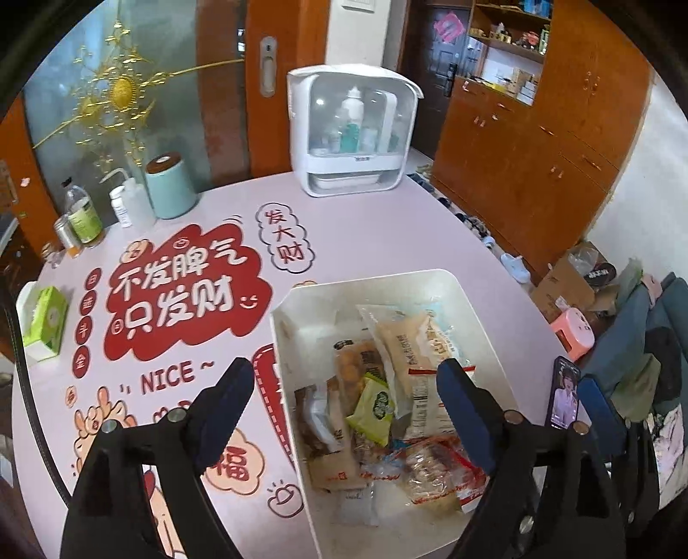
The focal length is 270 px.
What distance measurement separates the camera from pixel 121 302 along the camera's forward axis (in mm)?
360

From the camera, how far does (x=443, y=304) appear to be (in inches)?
14.45

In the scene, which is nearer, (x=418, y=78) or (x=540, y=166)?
(x=540, y=166)

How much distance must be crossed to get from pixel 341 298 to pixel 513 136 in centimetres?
181.1

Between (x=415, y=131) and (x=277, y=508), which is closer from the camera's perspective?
(x=277, y=508)

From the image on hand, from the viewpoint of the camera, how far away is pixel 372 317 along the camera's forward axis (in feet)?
1.043

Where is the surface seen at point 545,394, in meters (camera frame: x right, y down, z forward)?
(0.342, 0.172, 0.323)

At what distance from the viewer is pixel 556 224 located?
1226mm

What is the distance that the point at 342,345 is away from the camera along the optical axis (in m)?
0.318

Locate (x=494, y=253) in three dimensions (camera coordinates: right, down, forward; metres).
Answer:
(1.088, -0.269, 1.657)

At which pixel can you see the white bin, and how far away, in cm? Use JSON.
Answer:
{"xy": [430, 282], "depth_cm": 36.0}

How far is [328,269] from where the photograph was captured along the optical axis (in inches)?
17.66

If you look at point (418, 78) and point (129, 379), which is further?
point (418, 78)

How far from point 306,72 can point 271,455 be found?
608mm

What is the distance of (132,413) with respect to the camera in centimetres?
25.3

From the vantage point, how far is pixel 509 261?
1579 millimetres

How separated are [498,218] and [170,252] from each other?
198.1cm

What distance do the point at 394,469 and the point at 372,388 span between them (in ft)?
0.306
